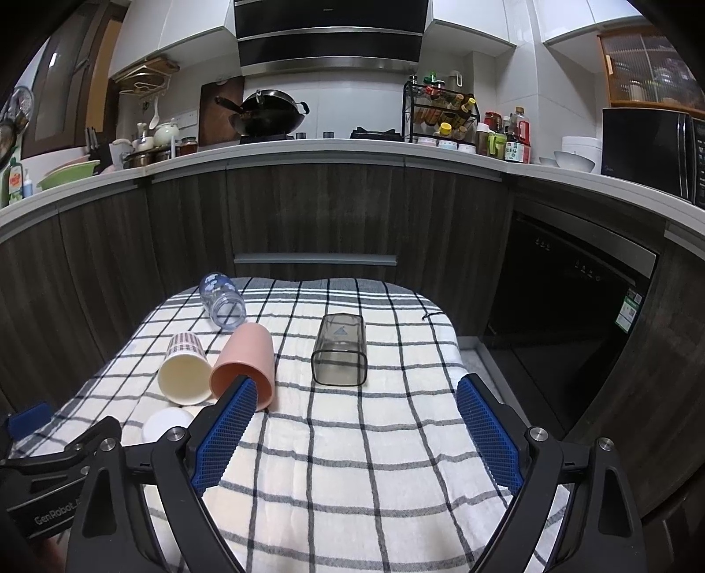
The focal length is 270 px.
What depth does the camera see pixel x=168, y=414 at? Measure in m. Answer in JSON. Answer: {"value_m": 0.187}
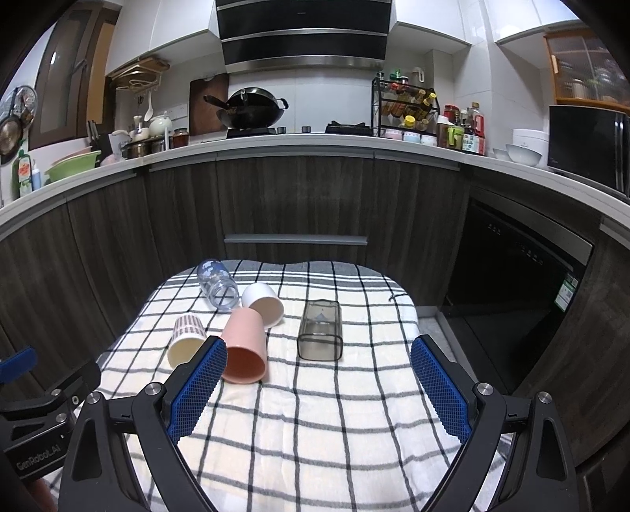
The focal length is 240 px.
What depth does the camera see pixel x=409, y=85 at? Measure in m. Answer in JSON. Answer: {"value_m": 0.899}
